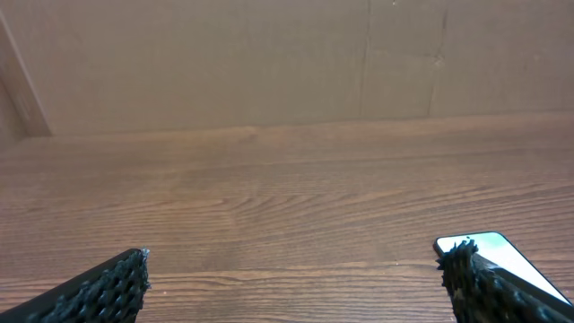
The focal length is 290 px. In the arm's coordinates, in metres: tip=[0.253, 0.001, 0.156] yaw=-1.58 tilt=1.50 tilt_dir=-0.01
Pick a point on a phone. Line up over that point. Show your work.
Phone: at (499, 251)
Where the gripper would land: below the image
Gap right in the image: about 0.209 m
Gap up in the image: about 0.142 m
Image right, in the arm's axes = (cos(yaw), sin(yaw)) = (cos(-1.58), sin(-1.58)) = (-0.009, -1.000)
Image up, in the arm's axes = (-sin(yaw), cos(yaw)) = (1.000, -0.009)
Move = gap right * image right + gap up * image up = 0.209 * (-0.009, -1.000) + 0.142 * (1.000, -0.009) = (0.140, -0.210) m
Target = tip + move = (0.253, 0.001) + (0.140, -0.210) = (0.393, -0.209) m
Length of the move = sqrt(0.140^2 + (-0.210)^2) = 0.252 m
Lined up before the move (within 0.02 m)? 0.252 >= 0.02, so no
